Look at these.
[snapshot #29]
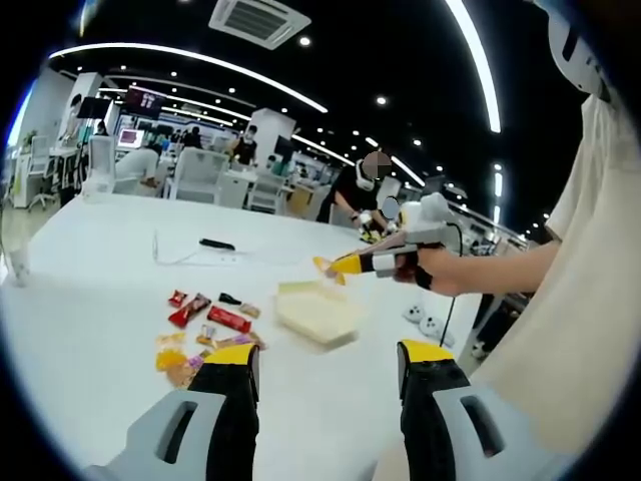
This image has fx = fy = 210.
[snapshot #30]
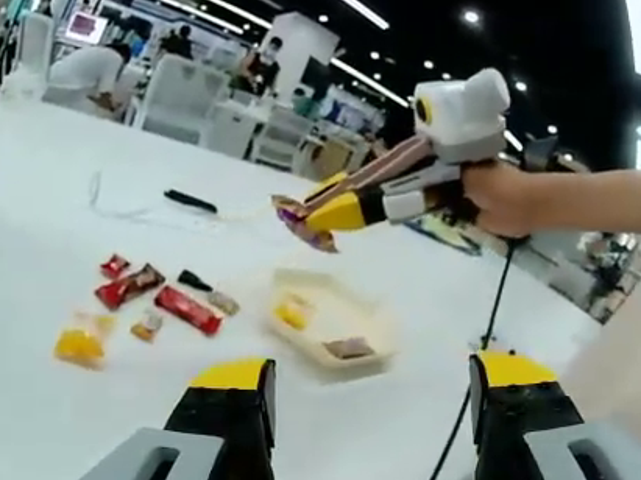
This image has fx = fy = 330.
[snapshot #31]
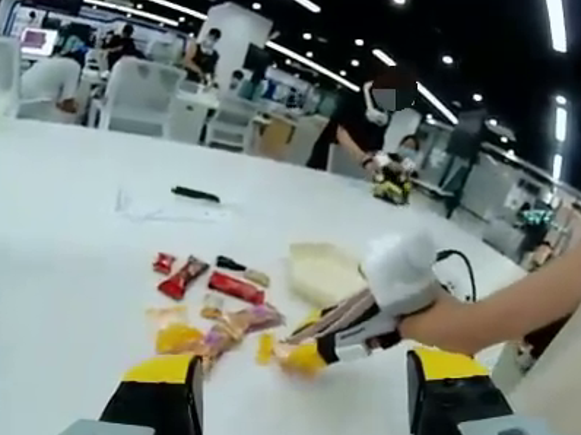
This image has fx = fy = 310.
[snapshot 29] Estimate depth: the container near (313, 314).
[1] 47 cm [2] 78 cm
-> [1] 47 cm
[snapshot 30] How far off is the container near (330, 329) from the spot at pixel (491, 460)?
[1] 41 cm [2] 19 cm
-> [1] 41 cm
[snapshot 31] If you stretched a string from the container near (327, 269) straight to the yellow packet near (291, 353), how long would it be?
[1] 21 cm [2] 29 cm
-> [2] 29 cm
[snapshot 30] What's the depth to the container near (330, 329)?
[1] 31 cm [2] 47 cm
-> [2] 47 cm
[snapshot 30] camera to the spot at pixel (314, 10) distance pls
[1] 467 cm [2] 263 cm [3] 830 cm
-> [1] 467 cm
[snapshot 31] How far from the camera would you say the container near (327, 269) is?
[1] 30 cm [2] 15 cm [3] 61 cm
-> [3] 61 cm
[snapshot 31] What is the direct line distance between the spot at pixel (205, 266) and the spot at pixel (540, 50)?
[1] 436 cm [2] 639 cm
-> [1] 436 cm
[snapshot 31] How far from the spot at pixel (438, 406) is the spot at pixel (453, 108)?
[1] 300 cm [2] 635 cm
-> [2] 635 cm
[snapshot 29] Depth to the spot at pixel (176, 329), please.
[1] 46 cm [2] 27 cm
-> [2] 27 cm
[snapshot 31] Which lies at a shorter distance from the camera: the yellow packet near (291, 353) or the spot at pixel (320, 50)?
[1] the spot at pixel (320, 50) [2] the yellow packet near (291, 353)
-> [2] the yellow packet near (291, 353)
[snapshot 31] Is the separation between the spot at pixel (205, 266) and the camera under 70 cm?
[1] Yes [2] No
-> [1] Yes
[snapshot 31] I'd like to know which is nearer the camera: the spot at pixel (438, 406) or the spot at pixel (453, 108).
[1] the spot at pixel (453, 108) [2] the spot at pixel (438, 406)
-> [2] the spot at pixel (438, 406)
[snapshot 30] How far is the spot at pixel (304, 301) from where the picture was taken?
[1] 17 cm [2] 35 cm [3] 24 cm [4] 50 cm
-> [4] 50 cm
